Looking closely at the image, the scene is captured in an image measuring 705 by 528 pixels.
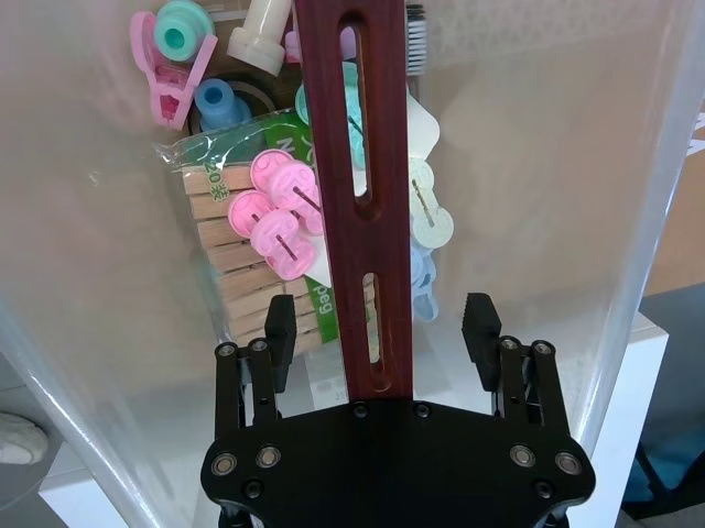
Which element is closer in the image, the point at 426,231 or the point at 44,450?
the point at 426,231

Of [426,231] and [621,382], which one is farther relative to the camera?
[621,382]

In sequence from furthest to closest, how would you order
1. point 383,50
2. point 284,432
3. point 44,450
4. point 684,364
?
1. point 684,364
2. point 44,450
3. point 284,432
4. point 383,50

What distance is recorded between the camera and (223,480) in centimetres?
10.5

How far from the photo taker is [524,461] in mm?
108

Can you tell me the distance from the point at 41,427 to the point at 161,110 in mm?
1024

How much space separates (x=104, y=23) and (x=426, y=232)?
0.631 feet

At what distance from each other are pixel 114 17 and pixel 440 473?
239 mm

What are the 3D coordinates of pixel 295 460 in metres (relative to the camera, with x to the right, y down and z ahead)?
(-0.014, 0.050, 0.110)

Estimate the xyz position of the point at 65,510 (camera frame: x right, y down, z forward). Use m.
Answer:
(-0.215, 0.186, 0.324)

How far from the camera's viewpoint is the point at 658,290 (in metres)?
0.376

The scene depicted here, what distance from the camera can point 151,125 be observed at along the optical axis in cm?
23.0

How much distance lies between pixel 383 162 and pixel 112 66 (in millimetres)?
188

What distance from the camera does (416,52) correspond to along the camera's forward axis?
0.748ft

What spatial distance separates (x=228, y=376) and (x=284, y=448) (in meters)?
0.041

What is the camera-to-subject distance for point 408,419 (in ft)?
0.396

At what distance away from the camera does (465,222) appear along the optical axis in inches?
12.07

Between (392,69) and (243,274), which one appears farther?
(243,274)

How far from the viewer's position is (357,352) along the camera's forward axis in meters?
0.123

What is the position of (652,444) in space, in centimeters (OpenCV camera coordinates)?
(102.2, 61.0, 144.6)

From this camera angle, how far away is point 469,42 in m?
0.243

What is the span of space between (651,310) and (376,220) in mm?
1305

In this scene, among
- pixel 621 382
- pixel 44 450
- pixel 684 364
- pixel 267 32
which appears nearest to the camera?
pixel 267 32
